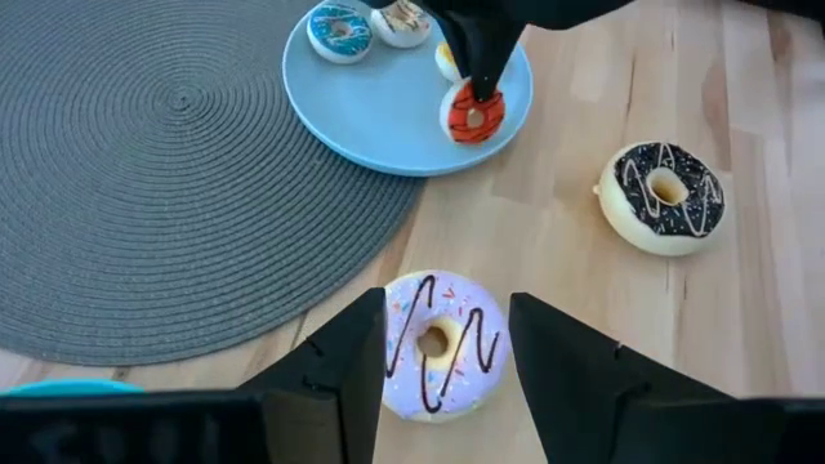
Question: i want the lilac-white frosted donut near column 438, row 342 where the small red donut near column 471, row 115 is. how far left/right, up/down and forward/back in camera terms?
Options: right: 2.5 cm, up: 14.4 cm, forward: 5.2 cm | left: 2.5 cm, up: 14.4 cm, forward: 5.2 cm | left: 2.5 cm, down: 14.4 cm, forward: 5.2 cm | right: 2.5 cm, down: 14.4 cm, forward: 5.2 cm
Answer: right: 2.5 cm, up: 14.4 cm, forward: 5.2 cm

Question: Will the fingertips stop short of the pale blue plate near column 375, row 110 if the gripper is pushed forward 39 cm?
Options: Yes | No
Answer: No

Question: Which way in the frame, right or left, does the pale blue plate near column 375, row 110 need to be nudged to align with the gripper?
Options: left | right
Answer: right

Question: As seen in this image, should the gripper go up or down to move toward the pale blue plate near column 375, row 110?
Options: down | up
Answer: up

